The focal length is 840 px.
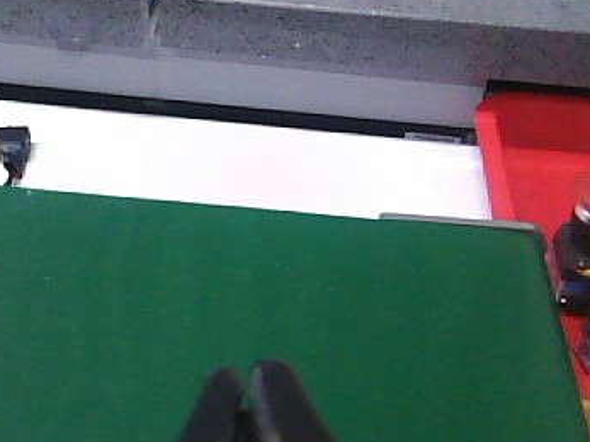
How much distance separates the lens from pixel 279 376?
0.359 feet

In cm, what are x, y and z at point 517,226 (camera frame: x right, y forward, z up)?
(10.6, 41.0, -0.3)

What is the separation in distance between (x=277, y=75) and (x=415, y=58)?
93 millimetres

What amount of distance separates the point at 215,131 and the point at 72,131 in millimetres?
97

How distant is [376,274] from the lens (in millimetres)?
380

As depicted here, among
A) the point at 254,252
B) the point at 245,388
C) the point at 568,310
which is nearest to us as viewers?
the point at 245,388

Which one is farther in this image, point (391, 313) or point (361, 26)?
point (361, 26)

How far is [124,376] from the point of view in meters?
0.33

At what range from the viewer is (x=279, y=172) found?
0.54m

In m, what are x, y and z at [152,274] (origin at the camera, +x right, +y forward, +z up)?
(-0.063, 0.369, -0.024)

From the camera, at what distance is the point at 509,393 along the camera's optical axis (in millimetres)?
336

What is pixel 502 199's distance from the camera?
1.602 ft

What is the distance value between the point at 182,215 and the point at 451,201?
0.20 meters

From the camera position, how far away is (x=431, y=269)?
38.4cm

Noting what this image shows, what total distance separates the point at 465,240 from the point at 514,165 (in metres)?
0.18

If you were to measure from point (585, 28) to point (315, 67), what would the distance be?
0.17m

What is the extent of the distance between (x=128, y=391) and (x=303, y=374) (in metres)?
0.07

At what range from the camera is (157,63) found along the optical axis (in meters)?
0.56

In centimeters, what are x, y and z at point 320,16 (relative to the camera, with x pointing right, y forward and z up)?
(1.6, 52.0, 12.7)

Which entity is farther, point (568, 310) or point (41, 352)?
point (568, 310)

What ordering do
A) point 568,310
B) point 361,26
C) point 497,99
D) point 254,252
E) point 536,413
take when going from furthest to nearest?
point 497,99 → point 361,26 → point 568,310 → point 254,252 → point 536,413

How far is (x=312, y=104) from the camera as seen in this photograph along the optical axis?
0.58 m

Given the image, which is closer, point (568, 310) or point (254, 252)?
point (254, 252)
